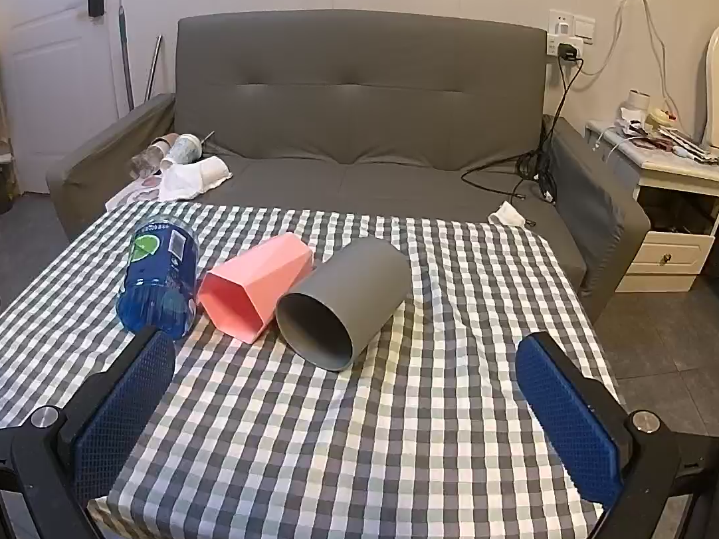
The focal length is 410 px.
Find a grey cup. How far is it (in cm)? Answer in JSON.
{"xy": [334, 310], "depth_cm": 26.6}
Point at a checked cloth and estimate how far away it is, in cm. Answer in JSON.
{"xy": [405, 478], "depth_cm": 21.5}
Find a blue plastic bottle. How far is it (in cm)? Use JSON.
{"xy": [157, 295], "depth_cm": 28.8}
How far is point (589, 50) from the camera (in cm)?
110.5
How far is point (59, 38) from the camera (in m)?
1.272
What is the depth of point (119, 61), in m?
1.305
